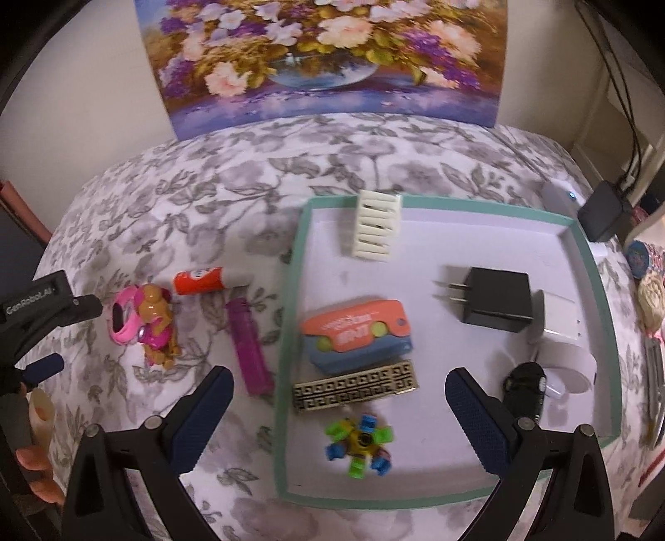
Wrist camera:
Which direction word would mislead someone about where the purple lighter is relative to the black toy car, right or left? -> right
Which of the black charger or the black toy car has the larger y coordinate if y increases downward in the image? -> the black toy car
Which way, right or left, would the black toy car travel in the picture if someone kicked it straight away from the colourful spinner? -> right
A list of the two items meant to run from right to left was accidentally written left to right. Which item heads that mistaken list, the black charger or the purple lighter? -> the purple lighter
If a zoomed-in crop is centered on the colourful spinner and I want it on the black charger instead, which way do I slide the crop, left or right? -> right
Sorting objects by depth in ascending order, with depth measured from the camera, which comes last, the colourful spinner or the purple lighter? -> the purple lighter
